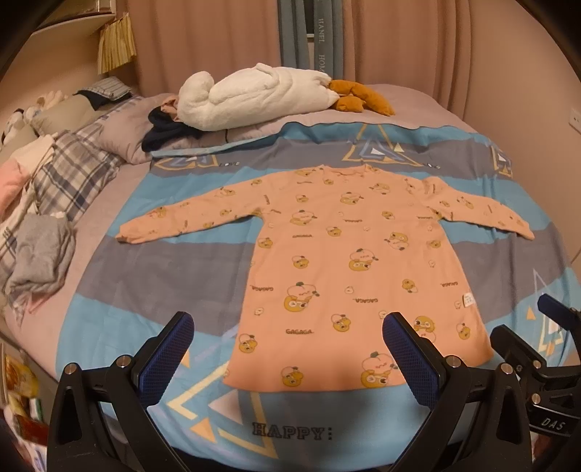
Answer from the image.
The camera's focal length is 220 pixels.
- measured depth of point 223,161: 57 centimetres.
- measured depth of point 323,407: 20 centimetres.
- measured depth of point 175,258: 35 centimetres.
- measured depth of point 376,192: 43 centimetres.
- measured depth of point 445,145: 52 centimetres.
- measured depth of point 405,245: 33 centimetres.
